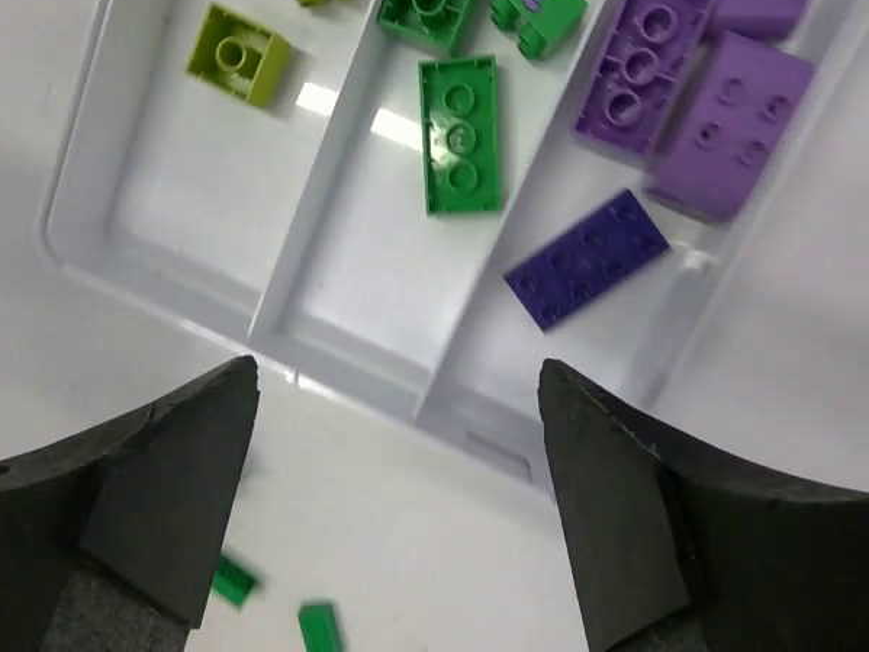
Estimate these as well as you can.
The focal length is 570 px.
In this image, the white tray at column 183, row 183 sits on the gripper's left.
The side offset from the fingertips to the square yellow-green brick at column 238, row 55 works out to 7.4 cm left.
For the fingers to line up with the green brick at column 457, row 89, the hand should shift 2.2 cm right.
